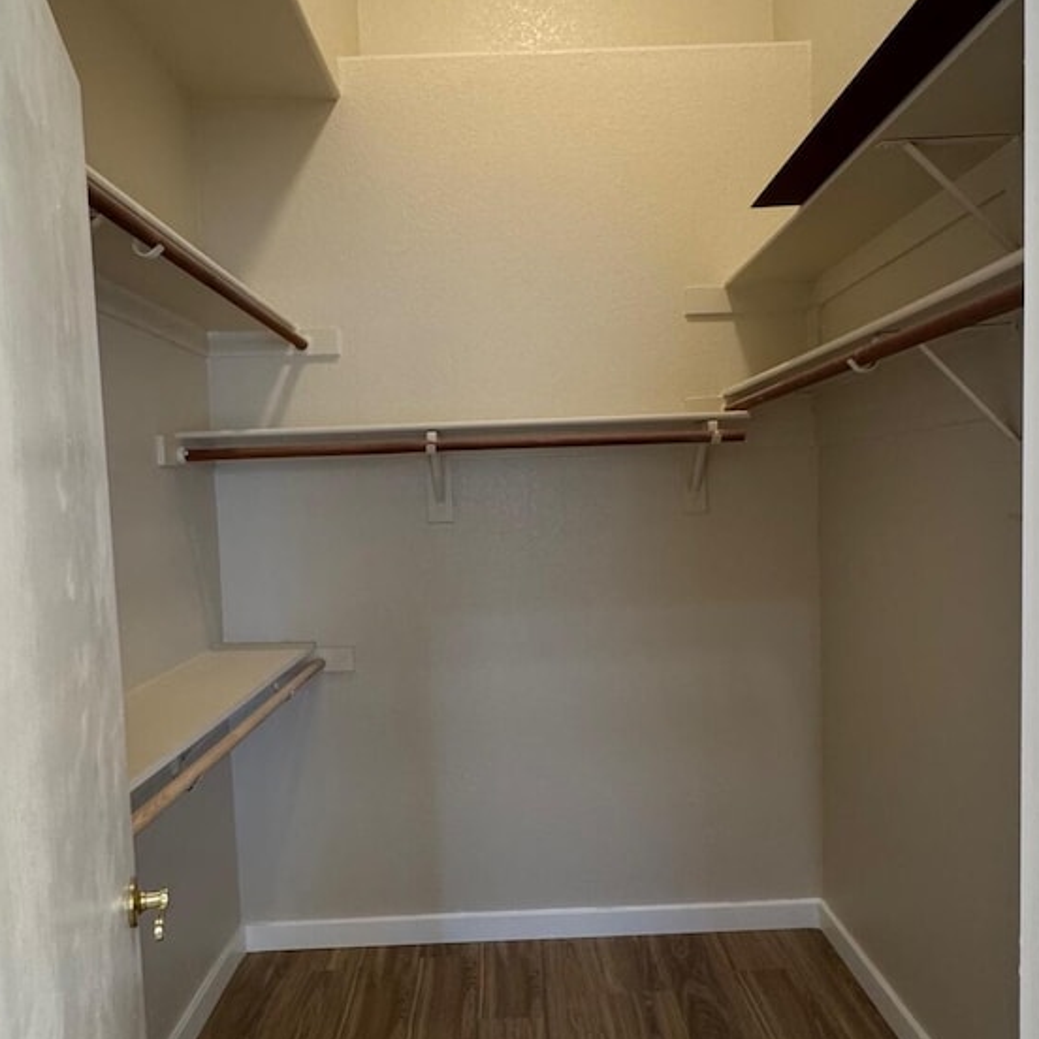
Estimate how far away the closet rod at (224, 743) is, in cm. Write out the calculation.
Edges: (131, 826), (323, 658)
Actual size ≈ 40.4 cm
Size in pixels = sqrt((323 - 131)^2 + (826 - 658)^2) = 255 px
Focal length ≈ 960 px
Depth = focal length * actual size / size in pixels = 960 * 40.4 / 255 = 152.1 cm
